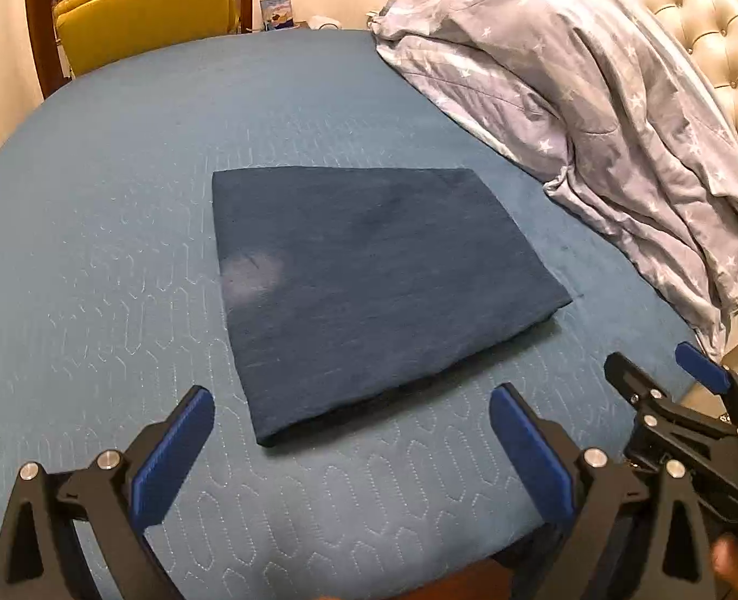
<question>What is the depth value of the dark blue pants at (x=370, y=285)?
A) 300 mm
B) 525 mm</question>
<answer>A</answer>
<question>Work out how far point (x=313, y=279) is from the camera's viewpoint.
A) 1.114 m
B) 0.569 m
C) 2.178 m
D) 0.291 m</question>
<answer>D</answer>
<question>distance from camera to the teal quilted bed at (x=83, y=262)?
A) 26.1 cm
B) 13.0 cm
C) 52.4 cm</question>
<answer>A</answer>
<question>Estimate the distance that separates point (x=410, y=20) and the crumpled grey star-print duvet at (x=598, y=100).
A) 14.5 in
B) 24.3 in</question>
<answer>B</answer>
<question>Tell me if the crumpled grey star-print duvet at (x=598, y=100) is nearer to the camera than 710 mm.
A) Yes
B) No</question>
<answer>A</answer>
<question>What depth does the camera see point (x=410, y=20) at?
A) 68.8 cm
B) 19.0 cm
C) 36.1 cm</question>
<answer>A</answer>
